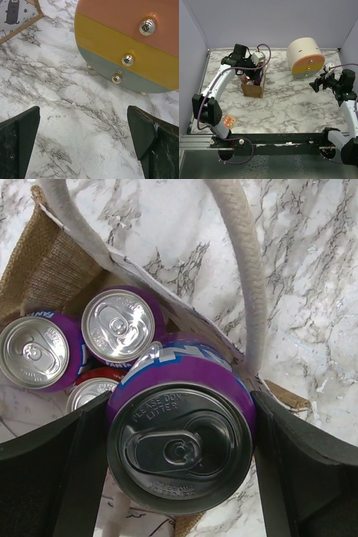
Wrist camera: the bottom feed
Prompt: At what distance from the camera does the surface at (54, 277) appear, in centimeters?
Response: 22.8 centimeters

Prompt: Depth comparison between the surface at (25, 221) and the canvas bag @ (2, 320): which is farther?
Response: the surface at (25, 221)

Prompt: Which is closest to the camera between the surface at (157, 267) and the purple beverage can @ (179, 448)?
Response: the purple beverage can @ (179, 448)

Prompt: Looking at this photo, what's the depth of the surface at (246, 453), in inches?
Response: 4.2 inches

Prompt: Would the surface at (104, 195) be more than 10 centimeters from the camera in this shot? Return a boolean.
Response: true

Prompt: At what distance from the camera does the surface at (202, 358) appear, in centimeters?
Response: 12.6 centimeters

